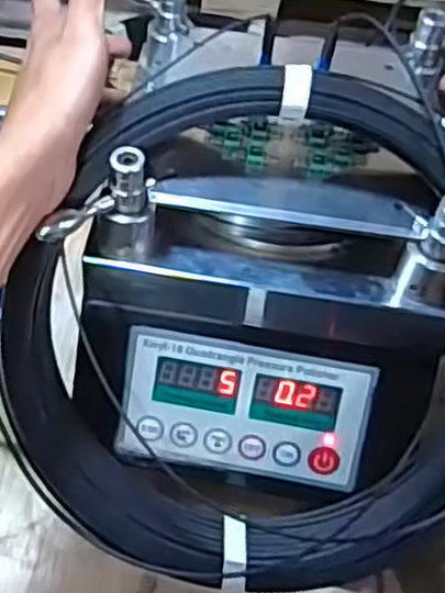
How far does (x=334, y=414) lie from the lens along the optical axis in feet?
1.680

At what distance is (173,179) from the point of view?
1.470 ft

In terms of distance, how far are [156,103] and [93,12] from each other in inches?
2.35

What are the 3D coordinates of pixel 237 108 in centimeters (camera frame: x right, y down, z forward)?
(0.8, -10.4, 42.8)

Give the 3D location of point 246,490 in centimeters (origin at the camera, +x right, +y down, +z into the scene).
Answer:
(1.4, 13.2, 56.6)

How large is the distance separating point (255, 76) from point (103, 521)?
0.920ft

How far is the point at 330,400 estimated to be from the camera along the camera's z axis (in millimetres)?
509

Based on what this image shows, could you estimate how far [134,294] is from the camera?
655mm

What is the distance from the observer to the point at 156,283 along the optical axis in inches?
25.70

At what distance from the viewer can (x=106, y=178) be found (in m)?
0.435

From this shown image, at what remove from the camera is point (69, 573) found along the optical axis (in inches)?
23.02

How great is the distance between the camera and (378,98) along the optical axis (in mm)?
427

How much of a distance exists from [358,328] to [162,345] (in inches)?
5.59

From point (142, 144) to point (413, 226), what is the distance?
157 millimetres

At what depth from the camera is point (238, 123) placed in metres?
0.481

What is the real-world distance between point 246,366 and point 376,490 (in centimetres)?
10.6

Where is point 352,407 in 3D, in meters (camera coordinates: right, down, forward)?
(0.078, 0.067, 0.510)
